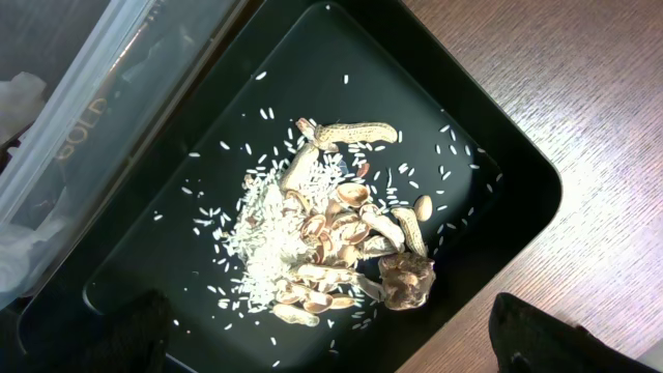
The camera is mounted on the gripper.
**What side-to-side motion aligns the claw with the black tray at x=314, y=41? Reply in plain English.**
Measured left/right from the fingertips, the black tray sits 9 millimetres to the left.

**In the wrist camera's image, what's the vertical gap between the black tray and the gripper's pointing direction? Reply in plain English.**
The gripper-frame vertical offset from the gripper line to the black tray comes out to 66 millimetres up.

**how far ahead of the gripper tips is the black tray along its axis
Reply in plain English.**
The forward offset of the black tray from the gripper's fingertips along the tool axis is 141 millimetres.

